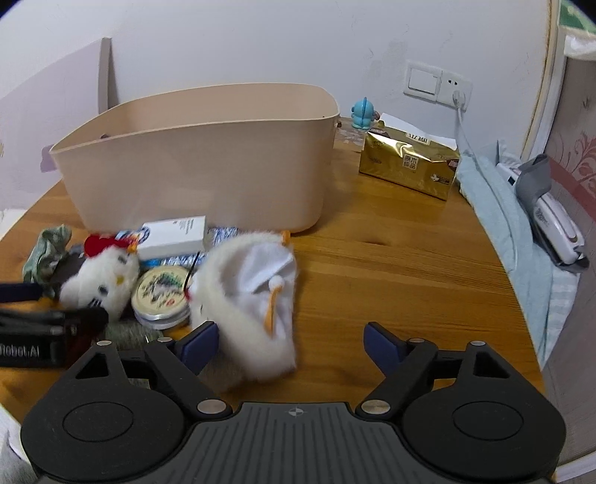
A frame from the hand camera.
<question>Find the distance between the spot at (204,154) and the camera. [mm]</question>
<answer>It's 189 mm away.</answer>
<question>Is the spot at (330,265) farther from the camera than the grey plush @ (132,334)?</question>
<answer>yes</answer>
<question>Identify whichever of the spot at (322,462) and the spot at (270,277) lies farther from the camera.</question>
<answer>The spot at (270,277) is further.</answer>
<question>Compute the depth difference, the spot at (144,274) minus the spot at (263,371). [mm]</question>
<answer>50 mm.</answer>
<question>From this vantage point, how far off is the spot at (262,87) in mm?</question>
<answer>That's 320 mm.</answer>
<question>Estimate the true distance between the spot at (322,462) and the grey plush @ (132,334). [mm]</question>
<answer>Approximately 164 mm.</answer>
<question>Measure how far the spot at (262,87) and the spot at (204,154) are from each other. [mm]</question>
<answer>The distance is about 204 mm.</answer>
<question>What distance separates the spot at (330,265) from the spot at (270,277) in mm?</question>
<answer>76 mm</answer>
